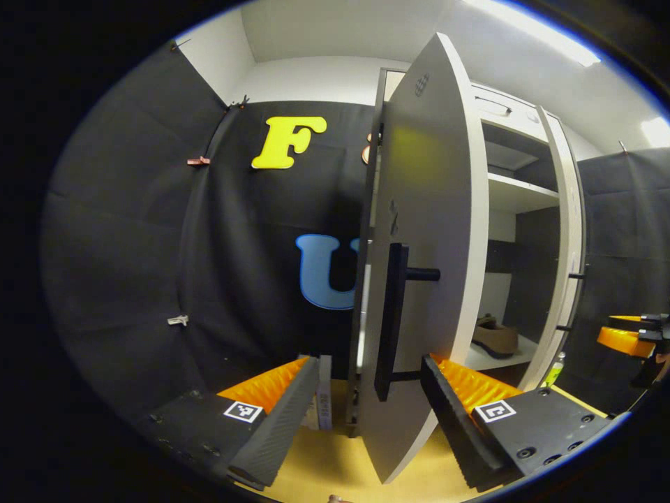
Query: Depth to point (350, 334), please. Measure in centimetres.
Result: 93.7 centimetres.
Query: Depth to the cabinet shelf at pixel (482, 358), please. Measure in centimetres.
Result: 37.0 centimetres.
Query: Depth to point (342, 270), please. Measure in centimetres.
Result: 93.1 centimetres.
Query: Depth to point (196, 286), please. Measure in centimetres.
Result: 84.5 centimetres.
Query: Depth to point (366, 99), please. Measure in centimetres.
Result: 93.0 centimetres.
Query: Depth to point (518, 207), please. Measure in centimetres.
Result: 49.2 centimetres.
